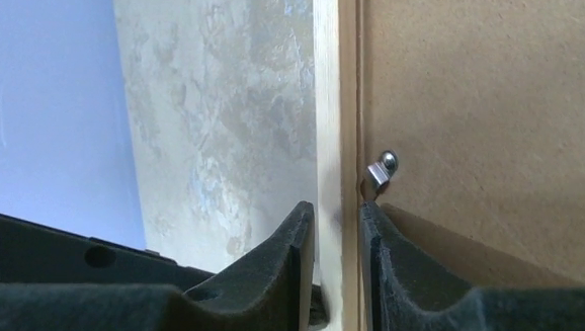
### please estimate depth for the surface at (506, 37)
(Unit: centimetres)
The depth is 9.7 centimetres.

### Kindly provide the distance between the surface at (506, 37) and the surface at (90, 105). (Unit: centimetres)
~51.3 centimetres

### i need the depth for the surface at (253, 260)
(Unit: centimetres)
9.5 centimetres, roughly.

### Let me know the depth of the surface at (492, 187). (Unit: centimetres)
10.7 centimetres, roughly.

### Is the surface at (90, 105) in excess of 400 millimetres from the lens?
Yes.

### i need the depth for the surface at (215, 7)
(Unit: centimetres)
Around 26.1 centimetres.

